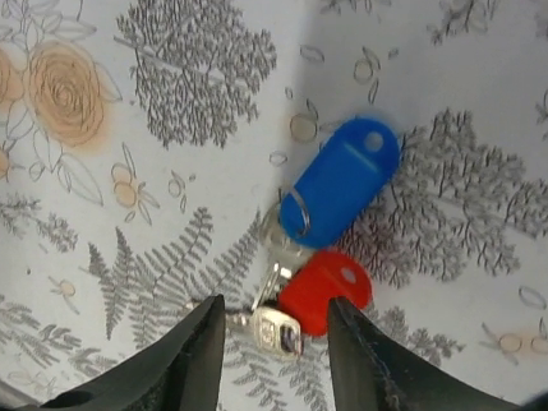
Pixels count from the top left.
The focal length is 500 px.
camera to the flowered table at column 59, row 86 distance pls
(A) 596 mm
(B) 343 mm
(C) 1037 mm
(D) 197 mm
D
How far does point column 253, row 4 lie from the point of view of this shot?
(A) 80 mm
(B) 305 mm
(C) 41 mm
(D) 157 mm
D
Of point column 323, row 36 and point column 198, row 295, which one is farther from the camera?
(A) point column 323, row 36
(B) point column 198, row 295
B
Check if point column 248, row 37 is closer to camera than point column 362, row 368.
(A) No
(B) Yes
A
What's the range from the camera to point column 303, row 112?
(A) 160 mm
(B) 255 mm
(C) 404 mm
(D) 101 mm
A
